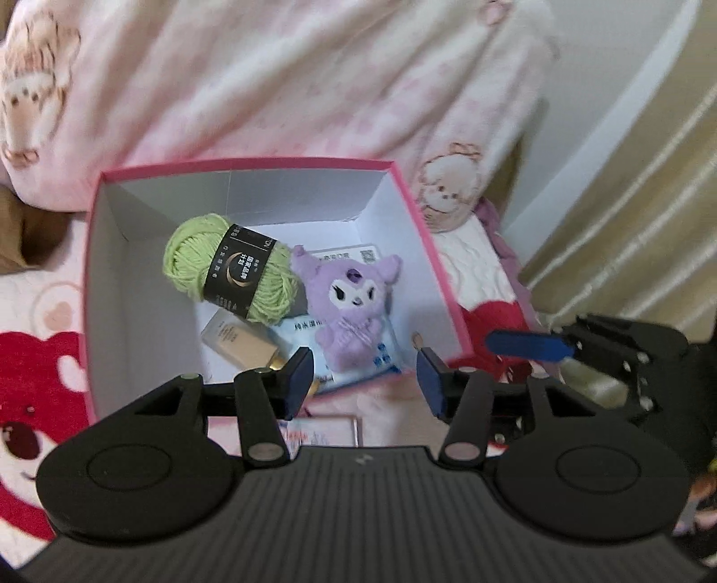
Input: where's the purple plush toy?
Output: it's in the white box with the pink rim, on top of a blue and white packet.
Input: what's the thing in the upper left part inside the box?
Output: a ball of light green yarn
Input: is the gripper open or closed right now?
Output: the gripper is open, with a gap between its two black fingers.
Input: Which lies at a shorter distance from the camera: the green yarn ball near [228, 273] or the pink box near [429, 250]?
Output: The green yarn ball
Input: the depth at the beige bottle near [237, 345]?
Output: 26.2 cm
